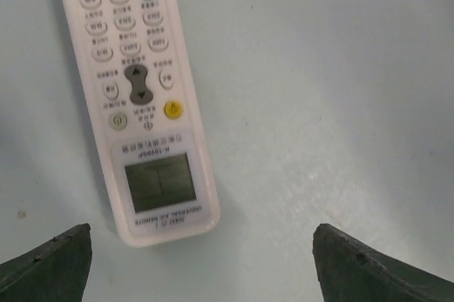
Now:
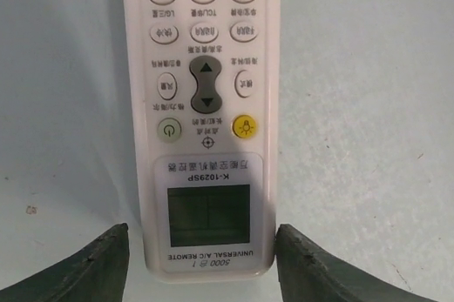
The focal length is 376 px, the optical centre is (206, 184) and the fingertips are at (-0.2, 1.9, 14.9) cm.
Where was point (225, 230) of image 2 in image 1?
[175, 193]
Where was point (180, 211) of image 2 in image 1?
[138, 184]
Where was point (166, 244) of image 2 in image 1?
[130, 211]
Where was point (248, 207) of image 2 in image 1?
[189, 171]
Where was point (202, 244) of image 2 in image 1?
[159, 206]
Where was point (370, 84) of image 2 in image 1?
[266, 72]
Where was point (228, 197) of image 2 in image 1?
[172, 165]
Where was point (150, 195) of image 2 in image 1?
[112, 174]
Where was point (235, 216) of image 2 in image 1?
[181, 179]
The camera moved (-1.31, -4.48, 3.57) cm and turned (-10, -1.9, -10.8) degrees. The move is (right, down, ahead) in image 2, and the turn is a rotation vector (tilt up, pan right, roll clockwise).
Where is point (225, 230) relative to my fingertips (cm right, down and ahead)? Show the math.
Same point in image 1: (175, 193)
Lens distortion: small
With the camera's turn undone = (175, 193) rotated by (10, 1.9, 10.8) degrees = (192, 122)
Shift in y = 122 - 230 = -108 px
Pixels from centre = 122 - 184 = -62 px
Depth = (focal length × move down - pixels from centre × move ahead) / shift = (376 × (-4.48) - (-62) × 3.57) / (-108) = (-1684.48 - (-221.34)) / (-108) = -1463.14 / (-108) = 13.5 cm
Right of the camera = (x - centre x) × depth / focal length = (225 - 206) × 13.5 / 376 = 0.7 cm
Down from the camera = (y - centre y) × depth / focal length = (230 - 184) × 13.5 / 376 = 1.7 cm
Offset = (right, down, depth) - fingertips = (0.7, 1.7, 13.5) - (-0.2, 1.9, 14.9) = (0.9, -0.2, -1.4) cm
Would the fingertips close on that exact spot? maybe
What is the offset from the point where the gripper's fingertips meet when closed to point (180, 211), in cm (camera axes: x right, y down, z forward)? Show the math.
Same point in image 1: (138, 184)
Lens distortion: small
With the camera's turn undone = (138, 184) rotated by (10, 1.9, 10.8) degrees = (157, 106)
Shift in y = 106 - 211 = -105 px
Pixels from centre = 106 - 184 = -78 px
Depth = (focal length × move down - pixels from centre × move ahead) / shift = (376 × (-4.48) - (-78) × 3.57) / (-105) = (-1684.48 - (-278.46)) / (-105) = -1406.02 / (-105) = 13.4 cm
Right of the camera = (x - centre x) × depth / focal length = (180 - 206) × 13.4 / 376 = -0.9 cm
Down from the camera = (y - centre y) × depth / focal length = (211 - 184) × 13.4 / 376 = 1.0 cm
Offset = (right, down, depth) - fingertips = (-0.9, 1.0, 13.4) - (-0.2, 1.9, 14.9) = (-0.7, -0.9, -1.5) cm
Would the fingertips close on that exact spot? no
